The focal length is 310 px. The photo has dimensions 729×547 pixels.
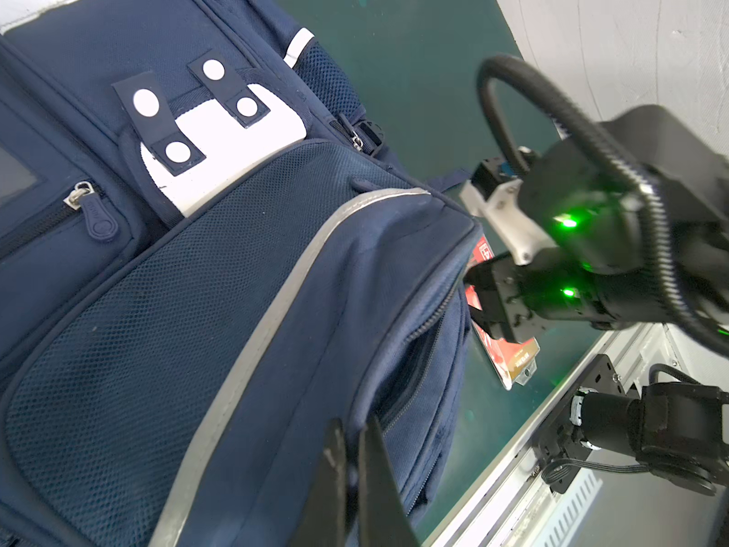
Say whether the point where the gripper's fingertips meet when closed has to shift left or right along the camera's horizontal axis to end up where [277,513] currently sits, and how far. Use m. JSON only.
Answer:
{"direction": "left", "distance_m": 0.027}

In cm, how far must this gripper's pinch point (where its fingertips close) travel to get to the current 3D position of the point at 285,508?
4.4

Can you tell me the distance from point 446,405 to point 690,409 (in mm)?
315

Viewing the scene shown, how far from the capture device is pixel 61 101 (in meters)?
0.163

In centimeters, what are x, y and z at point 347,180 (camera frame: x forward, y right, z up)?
(19.9, -1.2, 5.7)

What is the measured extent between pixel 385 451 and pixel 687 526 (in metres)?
0.755

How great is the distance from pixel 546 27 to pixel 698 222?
1.960 feet

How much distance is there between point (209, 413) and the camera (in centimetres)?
13.1

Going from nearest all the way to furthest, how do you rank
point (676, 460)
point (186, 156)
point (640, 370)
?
1. point (186, 156)
2. point (676, 460)
3. point (640, 370)

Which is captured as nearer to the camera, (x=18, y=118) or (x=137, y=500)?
(x=137, y=500)

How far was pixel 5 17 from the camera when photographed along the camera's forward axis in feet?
0.520

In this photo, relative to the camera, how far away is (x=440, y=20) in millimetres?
458

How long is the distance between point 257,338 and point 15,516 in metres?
0.114

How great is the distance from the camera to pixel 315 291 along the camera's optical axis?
14.8cm

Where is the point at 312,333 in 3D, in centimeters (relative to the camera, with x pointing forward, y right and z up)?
(13.9, -2.4, -2.5)

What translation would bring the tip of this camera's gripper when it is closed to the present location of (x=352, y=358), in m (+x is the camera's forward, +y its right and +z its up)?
(0.016, 0.001, 0.020)

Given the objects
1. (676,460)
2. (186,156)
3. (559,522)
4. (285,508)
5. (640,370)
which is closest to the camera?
(285,508)

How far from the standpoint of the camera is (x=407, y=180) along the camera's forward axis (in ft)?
0.718

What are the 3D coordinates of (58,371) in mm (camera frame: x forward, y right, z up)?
(132, -139, -42)

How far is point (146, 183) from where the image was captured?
17.2cm

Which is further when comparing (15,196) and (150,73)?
(150,73)

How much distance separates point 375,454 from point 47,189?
20.4cm

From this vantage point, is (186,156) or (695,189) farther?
(186,156)

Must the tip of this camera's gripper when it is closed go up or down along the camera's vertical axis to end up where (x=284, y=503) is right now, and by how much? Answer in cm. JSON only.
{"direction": "down", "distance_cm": 3.1}

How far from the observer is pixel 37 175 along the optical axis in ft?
0.496

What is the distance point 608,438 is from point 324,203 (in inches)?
17.27

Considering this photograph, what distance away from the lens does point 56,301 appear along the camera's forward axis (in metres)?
0.143
